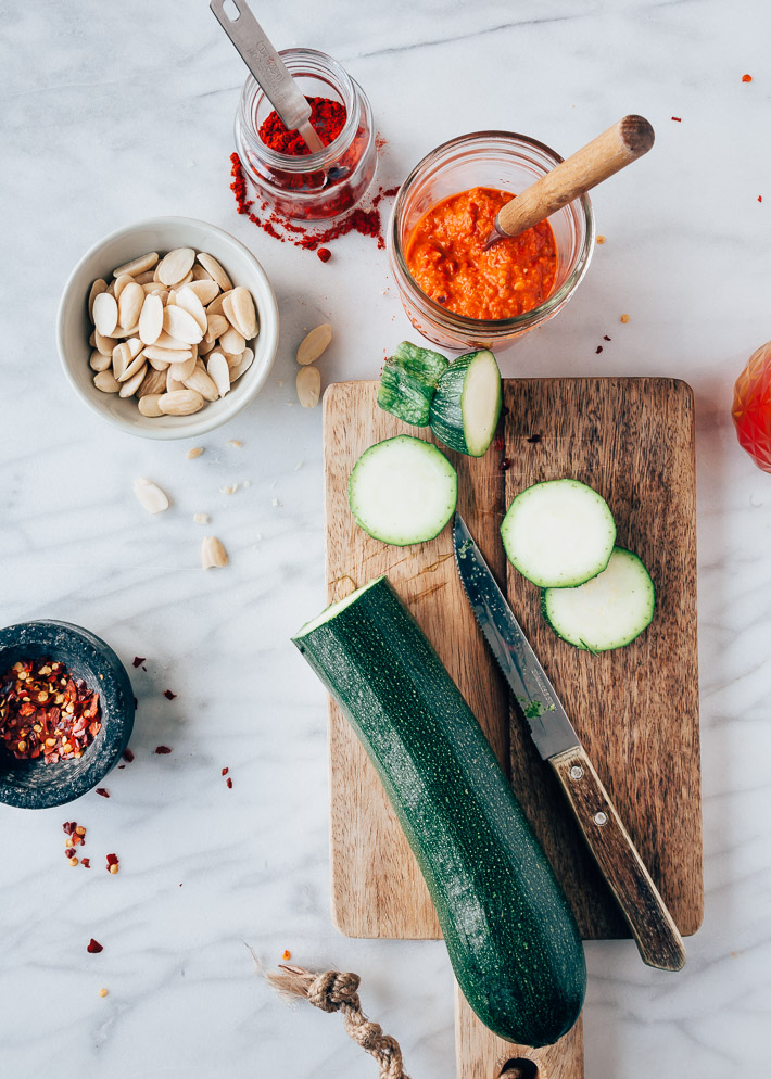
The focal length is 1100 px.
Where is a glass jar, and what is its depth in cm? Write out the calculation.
Pixel: (485, 173)
Endpoints: (468, 346), (498, 131)
Size in the image = sqrt((498 - 468)^2 + (346 - 131)^2) = 217 px
Physical size ≈ 8.8 cm
Depth = focal length * physical size / size in the image = 1100 * 8.8 / 217 = 44.6 cm
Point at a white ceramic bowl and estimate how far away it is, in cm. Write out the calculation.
Pixel: (163, 243)
Endpoints: (115, 426), (211, 226)
Size in the image = sqrt((211 - 115)^2 + (426 - 226)^2) = 222 px
Physical size ≈ 9.3 cm
Depth = focal length * physical size / size in the image = 1100 * 9.3 / 222 = 46.1 cm
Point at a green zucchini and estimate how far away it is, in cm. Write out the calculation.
Pixel: (453, 817)
Endpoints: (349, 596), (560, 1036)
Size in the image = sqrt((560 - 349)^2 + (1036 - 596)^2) = 488 px
Physical size ≈ 19.4 cm
Depth = focal length * physical size / size in the image = 1100 * 19.4 / 488 = 43.7 cm
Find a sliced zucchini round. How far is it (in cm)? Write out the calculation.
Pixel: (604, 606)
Endpoints: (554, 631), (652, 581)
Size in the image = sqrt((652 - 554)^2 + (631 - 581)^2) = 110 px
Physical size ≈ 4.6 cm
Depth = focal length * physical size / size in the image = 1100 * 4.6 / 110 = 46.0 cm
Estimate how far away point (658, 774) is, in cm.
47.4
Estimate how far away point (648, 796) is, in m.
0.47
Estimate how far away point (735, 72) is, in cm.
49.6
